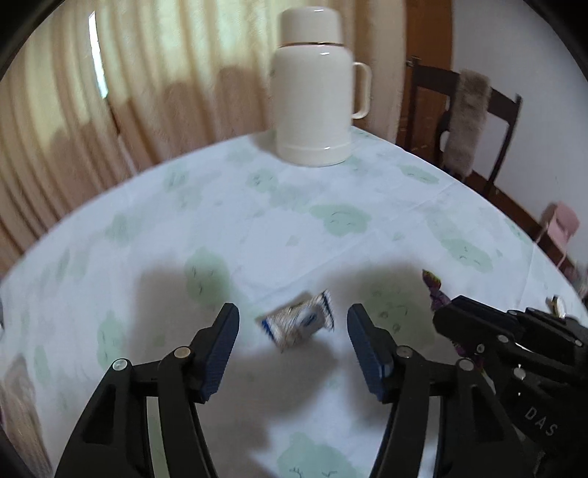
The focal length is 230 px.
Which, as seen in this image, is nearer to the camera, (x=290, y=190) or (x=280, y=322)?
(x=280, y=322)

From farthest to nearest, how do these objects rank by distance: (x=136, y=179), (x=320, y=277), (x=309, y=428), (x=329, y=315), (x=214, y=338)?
(x=136, y=179), (x=320, y=277), (x=329, y=315), (x=309, y=428), (x=214, y=338)

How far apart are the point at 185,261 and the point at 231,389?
0.437 feet

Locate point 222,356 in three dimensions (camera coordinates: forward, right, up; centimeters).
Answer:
(8.7, -3.1, -4.6)

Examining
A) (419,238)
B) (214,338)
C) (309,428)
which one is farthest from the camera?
(419,238)

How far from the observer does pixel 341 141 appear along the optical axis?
0.30m

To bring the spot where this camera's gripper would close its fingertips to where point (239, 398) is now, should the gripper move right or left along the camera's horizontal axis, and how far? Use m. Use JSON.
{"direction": "left", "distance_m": 0.036}

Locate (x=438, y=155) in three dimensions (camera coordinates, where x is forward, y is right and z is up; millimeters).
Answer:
(636, 525, 340)

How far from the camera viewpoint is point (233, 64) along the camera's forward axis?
1.938 feet

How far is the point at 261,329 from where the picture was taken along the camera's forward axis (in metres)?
0.16

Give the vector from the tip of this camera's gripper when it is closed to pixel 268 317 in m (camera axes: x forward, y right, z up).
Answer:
(0.039, -0.019, -0.017)

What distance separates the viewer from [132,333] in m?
0.16

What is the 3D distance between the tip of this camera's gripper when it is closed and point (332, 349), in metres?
0.05

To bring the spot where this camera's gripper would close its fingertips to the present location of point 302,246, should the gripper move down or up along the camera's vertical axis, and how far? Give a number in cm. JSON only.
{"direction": "up", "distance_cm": 3.8}

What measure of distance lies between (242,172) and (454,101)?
69.6 cm

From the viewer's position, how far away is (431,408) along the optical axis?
0.353ft

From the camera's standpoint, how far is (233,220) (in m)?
0.25

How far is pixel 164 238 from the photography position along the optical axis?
0.23m

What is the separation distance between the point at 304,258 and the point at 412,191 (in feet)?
0.61

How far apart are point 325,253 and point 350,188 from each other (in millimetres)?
113

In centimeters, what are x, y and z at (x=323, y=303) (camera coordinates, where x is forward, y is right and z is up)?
(15.7, 2.2, -3.8)

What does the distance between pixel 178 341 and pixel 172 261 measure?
89 millimetres

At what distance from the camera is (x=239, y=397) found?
128mm

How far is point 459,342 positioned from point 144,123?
2.664 feet

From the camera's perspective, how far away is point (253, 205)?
0.26 meters

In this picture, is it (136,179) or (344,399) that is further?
(136,179)
